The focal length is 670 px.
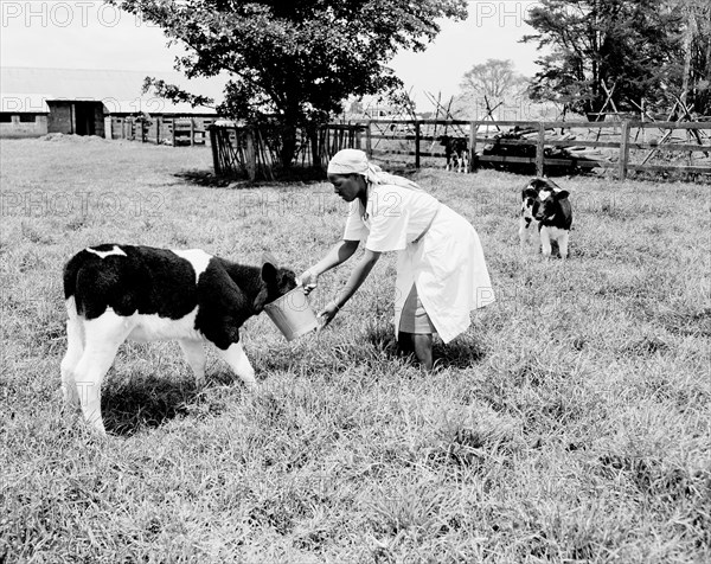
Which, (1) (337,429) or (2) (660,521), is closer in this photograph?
(2) (660,521)

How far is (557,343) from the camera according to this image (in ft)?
16.2

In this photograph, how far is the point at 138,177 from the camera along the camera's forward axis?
17859mm

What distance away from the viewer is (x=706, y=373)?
4.25 m

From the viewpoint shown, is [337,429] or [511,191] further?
[511,191]

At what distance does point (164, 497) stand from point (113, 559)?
42cm

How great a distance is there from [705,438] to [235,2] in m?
15.5

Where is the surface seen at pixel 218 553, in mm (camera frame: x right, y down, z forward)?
(-549, 1091, 2676)

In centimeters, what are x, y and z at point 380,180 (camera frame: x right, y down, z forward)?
(16, -63, 414)

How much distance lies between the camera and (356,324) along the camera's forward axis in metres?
5.19

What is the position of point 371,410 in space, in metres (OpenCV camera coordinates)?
(0.09, 0.70, 3.65)

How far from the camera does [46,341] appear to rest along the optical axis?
501 centimetres

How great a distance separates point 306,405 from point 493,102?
65.2 meters

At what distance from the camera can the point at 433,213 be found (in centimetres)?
426

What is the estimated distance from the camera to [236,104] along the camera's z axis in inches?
688

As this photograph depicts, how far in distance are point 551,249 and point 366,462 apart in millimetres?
5550

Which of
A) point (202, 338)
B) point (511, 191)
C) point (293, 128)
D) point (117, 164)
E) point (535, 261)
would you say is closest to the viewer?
point (202, 338)

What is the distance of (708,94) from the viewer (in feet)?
121

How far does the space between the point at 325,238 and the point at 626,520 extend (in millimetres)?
6236

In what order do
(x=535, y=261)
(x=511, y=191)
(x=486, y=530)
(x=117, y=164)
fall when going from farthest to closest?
(x=117, y=164), (x=511, y=191), (x=535, y=261), (x=486, y=530)

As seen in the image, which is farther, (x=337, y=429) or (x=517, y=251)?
(x=517, y=251)

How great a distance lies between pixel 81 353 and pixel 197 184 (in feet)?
44.4

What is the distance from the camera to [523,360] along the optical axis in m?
4.17
